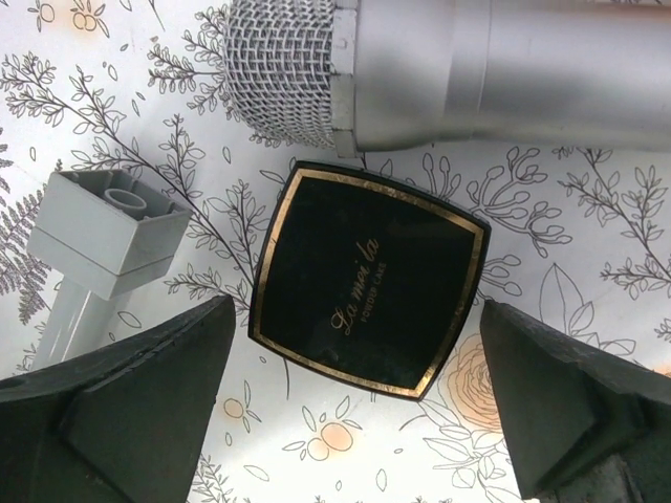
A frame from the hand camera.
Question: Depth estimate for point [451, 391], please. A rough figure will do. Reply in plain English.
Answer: I'd say 6 in.

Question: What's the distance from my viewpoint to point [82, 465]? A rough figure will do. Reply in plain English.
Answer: About 3 in.

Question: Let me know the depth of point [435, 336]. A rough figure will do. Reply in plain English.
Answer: Depth: 5 in.

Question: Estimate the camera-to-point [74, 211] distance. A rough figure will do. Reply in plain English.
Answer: Around 6 in.

